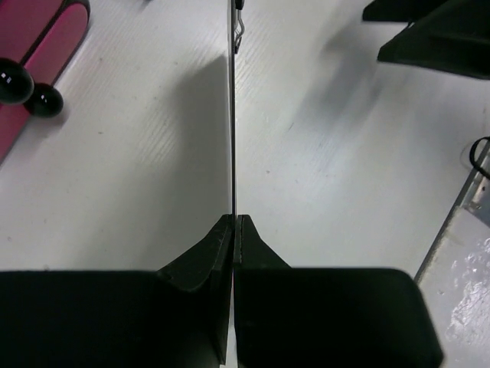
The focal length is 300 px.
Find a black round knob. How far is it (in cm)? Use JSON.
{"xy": [16, 80], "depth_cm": 19.8}
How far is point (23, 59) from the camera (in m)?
0.220
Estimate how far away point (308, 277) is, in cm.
3.4
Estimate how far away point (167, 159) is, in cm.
31.9
